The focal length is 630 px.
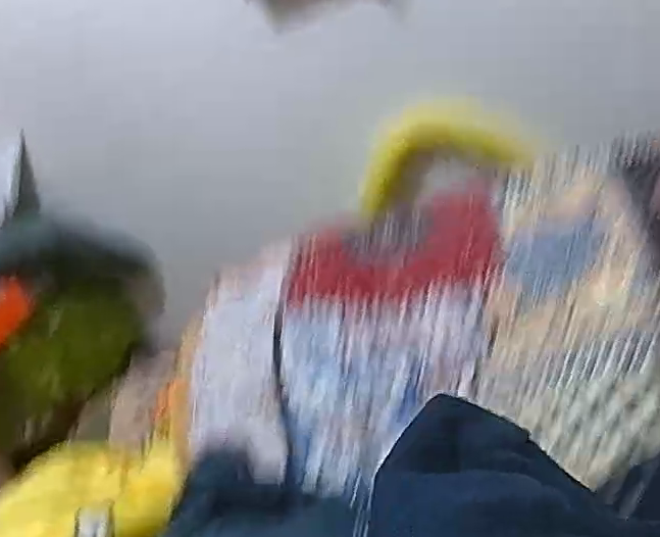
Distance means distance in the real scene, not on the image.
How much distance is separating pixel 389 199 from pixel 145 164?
62.9 centimetres

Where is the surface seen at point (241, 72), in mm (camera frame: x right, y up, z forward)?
(-202, 453, 1391)

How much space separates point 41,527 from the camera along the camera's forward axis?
20.70 inches

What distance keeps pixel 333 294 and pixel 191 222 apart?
105.0 cm

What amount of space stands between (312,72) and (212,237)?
1.722ft

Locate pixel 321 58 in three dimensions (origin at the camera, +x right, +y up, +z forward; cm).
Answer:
(-2.2, 46.3, 133.2)

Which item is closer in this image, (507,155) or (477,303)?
(477,303)

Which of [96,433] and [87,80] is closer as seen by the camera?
[96,433]

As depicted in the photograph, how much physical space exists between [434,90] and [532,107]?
0.693 ft

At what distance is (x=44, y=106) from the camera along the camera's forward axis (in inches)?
60.71

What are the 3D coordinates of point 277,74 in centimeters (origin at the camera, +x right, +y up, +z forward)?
(-11.8, 44.1, 137.3)

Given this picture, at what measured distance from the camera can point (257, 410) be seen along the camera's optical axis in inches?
23.32

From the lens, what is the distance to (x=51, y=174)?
5.407 ft

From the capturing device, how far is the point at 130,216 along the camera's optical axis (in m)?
1.67

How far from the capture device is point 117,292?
1770mm

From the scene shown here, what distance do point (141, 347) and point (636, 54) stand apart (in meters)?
1.54

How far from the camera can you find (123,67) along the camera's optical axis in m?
1.44

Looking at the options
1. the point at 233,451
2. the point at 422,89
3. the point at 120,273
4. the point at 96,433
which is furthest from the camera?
the point at 120,273

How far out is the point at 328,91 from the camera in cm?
136.9

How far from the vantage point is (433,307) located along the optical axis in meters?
0.62

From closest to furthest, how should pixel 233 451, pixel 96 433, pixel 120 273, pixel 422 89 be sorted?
pixel 233 451, pixel 96 433, pixel 422 89, pixel 120 273

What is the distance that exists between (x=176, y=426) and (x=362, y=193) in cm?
95.4

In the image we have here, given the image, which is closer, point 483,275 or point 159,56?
point 483,275
